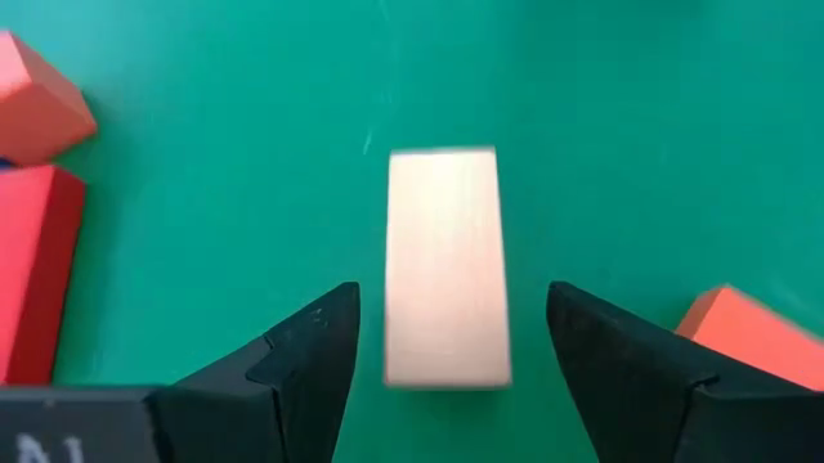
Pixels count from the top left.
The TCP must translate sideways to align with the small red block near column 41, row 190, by 13.6 cm left.
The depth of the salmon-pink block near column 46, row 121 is 15.0 cm.
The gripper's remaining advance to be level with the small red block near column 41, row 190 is 3.9 cm.
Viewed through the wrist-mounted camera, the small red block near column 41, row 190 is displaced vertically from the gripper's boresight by 2.2 cm up.
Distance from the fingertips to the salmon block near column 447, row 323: 1.1 cm.
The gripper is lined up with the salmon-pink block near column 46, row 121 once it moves 14.5 cm left and 4.3 cm up.
